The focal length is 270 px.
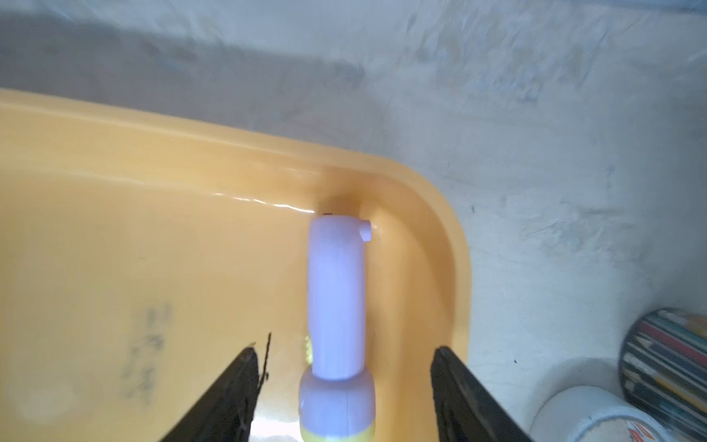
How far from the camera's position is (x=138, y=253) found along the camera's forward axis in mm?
177

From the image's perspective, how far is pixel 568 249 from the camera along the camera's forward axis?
21.2cm

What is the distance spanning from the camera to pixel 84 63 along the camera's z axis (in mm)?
180

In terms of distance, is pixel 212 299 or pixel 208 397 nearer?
pixel 208 397

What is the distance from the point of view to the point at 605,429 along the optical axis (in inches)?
8.31

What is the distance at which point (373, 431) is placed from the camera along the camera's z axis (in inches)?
6.17

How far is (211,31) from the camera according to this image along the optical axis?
0.620ft

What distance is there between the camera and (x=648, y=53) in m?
0.225

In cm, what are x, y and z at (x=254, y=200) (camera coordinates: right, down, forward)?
(-6.9, -1.3, 18.5)

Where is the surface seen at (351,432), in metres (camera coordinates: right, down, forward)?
(-0.001, 0.106, 0.149)

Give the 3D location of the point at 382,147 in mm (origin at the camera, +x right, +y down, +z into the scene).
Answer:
(21, -51, 199)

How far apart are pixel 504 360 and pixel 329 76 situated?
0.233 meters

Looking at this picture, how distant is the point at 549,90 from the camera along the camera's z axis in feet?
0.703

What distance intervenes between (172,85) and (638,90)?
36.1 centimetres

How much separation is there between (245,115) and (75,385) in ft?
0.652

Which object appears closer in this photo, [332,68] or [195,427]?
[195,427]

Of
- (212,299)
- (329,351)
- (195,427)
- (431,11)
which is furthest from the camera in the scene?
(431,11)

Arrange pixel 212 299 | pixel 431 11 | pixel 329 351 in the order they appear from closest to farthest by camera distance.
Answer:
pixel 329 351
pixel 212 299
pixel 431 11

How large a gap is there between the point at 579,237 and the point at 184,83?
1.024 feet

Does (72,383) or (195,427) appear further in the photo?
(72,383)

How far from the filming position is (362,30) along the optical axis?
20.0cm

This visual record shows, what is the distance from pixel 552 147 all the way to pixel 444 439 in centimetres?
21.3

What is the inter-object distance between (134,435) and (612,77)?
1.398 ft
